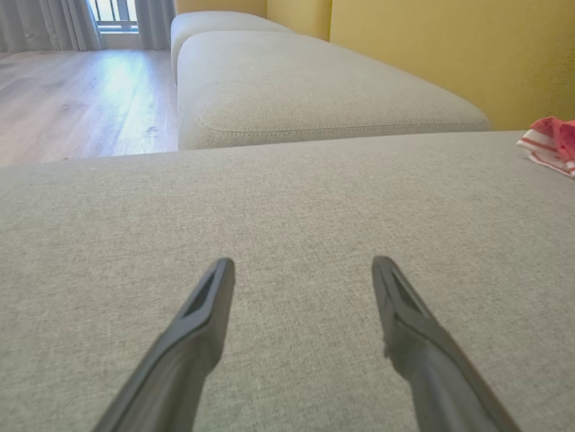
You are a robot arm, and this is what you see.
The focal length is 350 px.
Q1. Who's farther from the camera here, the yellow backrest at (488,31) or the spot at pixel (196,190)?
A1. yellow backrest at (488,31)

